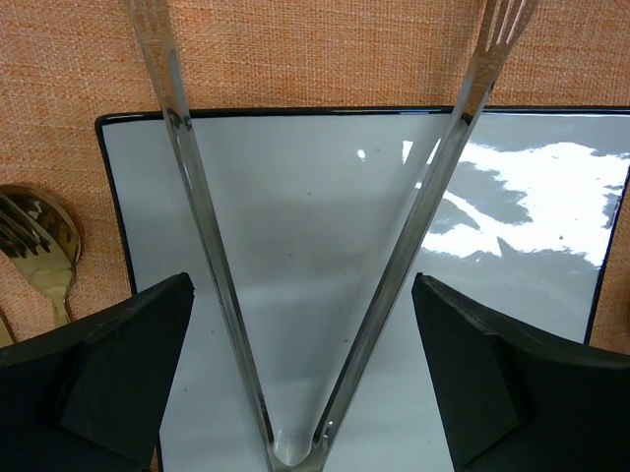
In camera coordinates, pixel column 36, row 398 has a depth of 69 mm.
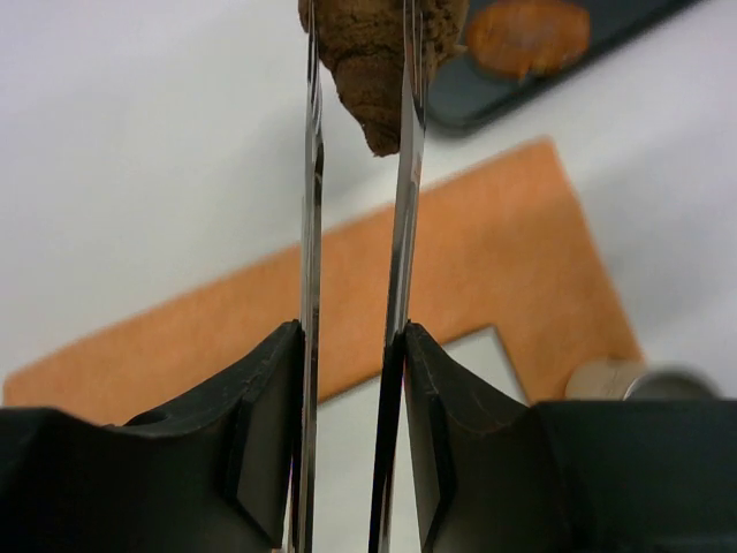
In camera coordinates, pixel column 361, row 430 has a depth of 339 mm.
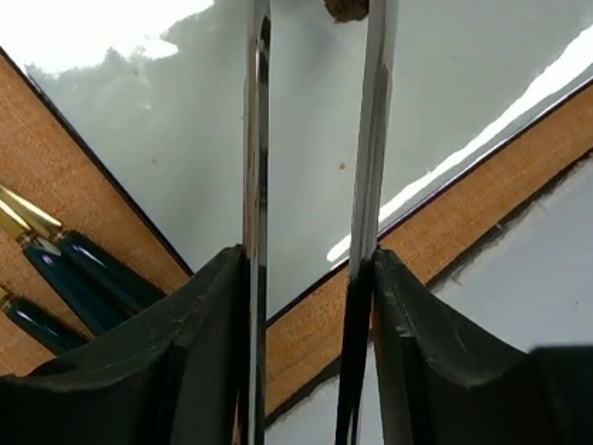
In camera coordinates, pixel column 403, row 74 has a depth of 225 mm.
